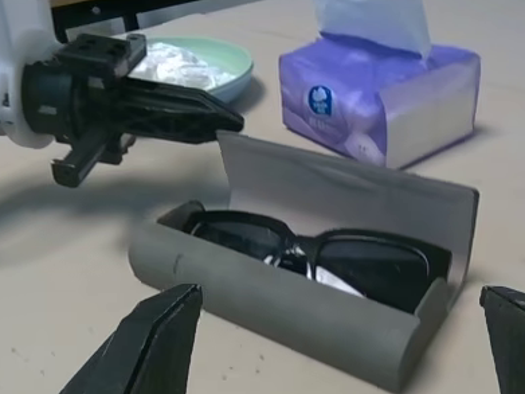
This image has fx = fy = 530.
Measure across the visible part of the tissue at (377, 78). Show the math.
Actual size ≈ 14.6 cm
Endpoints: (279, 74), (479, 83)
Size in the image = √((479 − 279)² + (83 − 74)²) = 200 px
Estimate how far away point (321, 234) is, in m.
0.260
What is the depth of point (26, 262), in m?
0.295
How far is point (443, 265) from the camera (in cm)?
23.9
